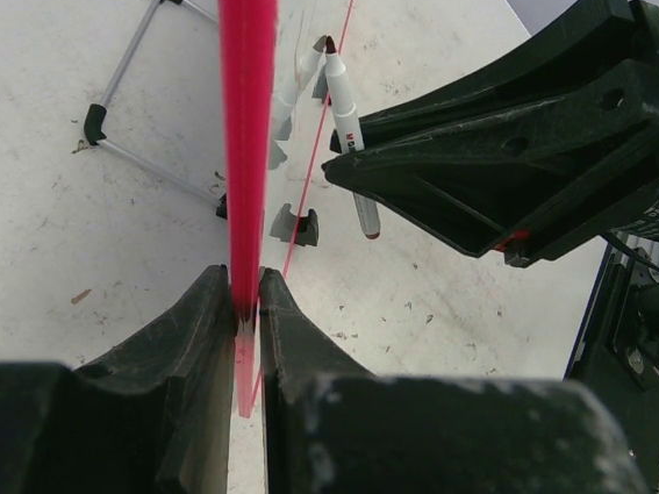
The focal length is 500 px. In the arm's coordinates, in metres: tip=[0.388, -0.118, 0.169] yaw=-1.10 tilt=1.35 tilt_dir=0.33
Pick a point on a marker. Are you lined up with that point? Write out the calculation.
Marker: at (345, 109)
Where the gripper would land, going straight down: (104, 353)
Gap right in the picture ≈ 0.050 m
Gap up in the picture ≈ 0.086 m
Picture right, in the arm's axes = (cos(yaw), sin(yaw)) = (cos(-1.10), sin(-1.10)) = (0.454, -0.891)
Picture up, in the arm's axes = (-sin(yaw), cos(yaw)) = (0.891, 0.454)
Move = gap right × picture right + gap up × picture up = 0.050 × (0.454, -0.891) + 0.086 × (0.891, 0.454) = (0.099, -0.006) m
New position = tip + move = (0.388, -0.118) + (0.099, -0.006) = (0.487, -0.124) m
Length of the move = √(0.099² + (-0.006)²) = 0.099 m
Lined up (within 0.02 m)? 0.099 ≥ 0.02, so no
